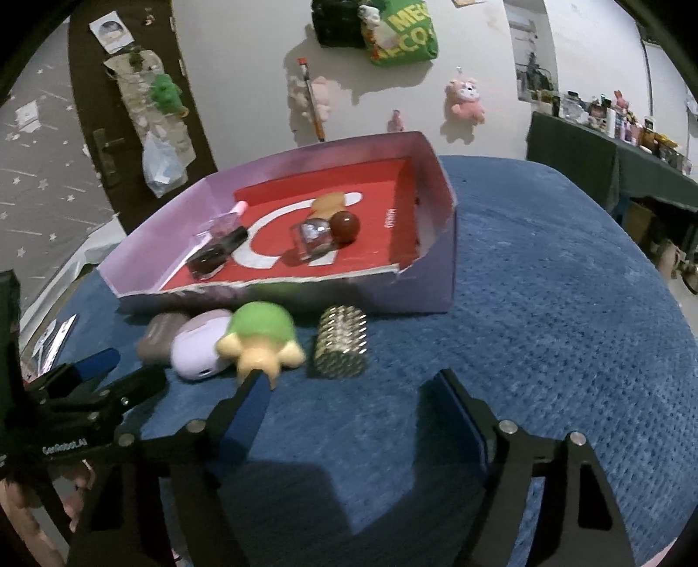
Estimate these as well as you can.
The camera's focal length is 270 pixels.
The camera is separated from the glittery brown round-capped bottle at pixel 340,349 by 12.1 cm.
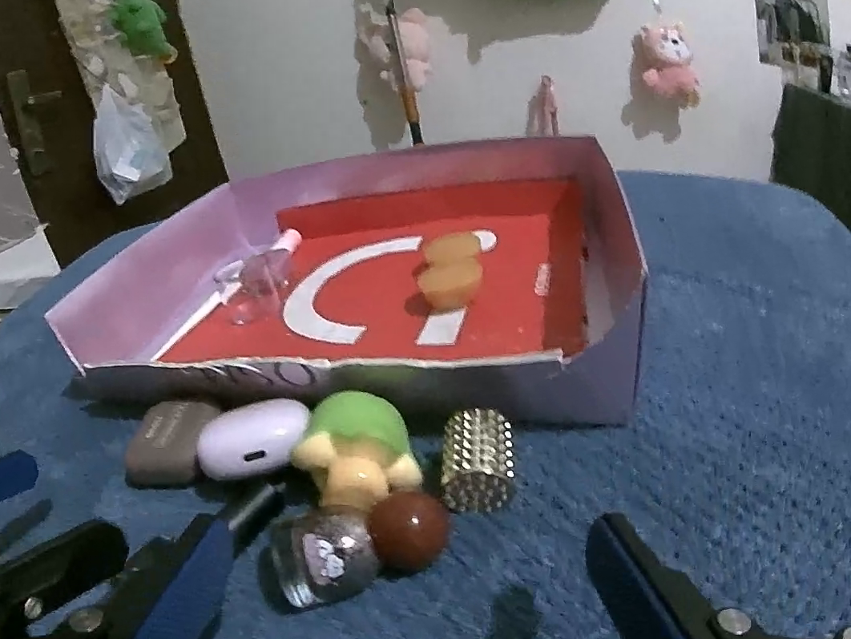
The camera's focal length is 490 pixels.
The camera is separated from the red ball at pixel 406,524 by 14.8 cm.
